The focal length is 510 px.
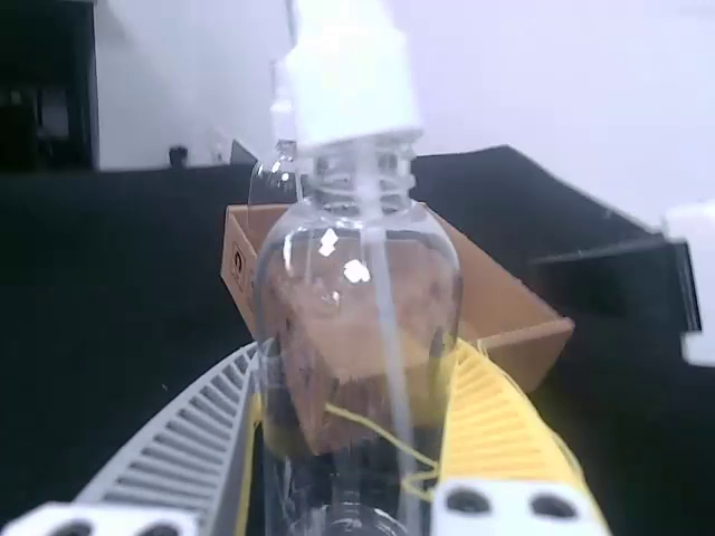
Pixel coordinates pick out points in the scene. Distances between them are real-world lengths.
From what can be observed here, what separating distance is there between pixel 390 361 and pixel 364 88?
49mm

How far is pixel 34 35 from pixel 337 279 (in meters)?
1.56

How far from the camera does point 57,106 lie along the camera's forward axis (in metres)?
1.40

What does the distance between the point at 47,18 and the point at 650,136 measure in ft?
4.61

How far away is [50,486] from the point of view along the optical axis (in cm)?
21.2

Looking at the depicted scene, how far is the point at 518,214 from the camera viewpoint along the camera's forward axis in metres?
0.57

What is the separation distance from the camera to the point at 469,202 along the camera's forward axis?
57.2 centimetres

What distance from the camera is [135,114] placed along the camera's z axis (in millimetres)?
1545

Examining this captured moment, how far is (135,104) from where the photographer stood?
1.54m

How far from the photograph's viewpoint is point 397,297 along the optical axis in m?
0.09

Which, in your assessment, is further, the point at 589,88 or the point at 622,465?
the point at 589,88

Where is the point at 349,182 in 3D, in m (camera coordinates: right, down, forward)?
(0.001, -0.014, 0.093)

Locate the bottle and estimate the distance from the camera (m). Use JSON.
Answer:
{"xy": [358, 313], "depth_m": 0.093}

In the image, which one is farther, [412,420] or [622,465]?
[622,465]

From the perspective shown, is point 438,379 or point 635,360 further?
point 635,360

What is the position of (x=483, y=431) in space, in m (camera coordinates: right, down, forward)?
(0.025, 0.031, 0.092)

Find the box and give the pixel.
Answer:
(526, 334)

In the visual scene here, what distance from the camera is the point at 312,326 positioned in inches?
3.70

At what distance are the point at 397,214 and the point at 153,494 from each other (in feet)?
0.20
